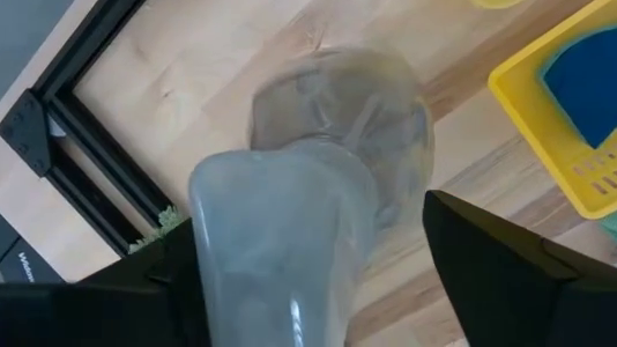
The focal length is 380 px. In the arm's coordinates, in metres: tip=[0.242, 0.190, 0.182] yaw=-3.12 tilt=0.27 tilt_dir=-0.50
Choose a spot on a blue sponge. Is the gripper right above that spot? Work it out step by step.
Blue sponge: pixel (609, 74)
Spot straight below the gripper: (380, 115)
Gap right in the image ≈ 0.148 m
Gap up in the image ≈ 0.033 m
Image right, in the arm's axes = (cos(yaw), sin(yaw)) = (cos(-3.12), sin(-3.12)) = (-1.000, -0.022)
Image up, in the arm's axes = (-sin(yaw), cos(yaw)) = (0.022, -1.000)
Move = gap right × image right + gap up × image up = 0.148 × (-1.000, -0.022) + 0.033 × (0.022, -1.000) = (-0.147, -0.036) m
New position = tip + move = (0.242, 0.190) + (-0.147, -0.036) = (0.095, 0.154) m
Distance to move = √((-0.147)² + (-0.036)²) = 0.151 m
Lined up (within 0.02 m)? 0.151 ≥ 0.02, so no
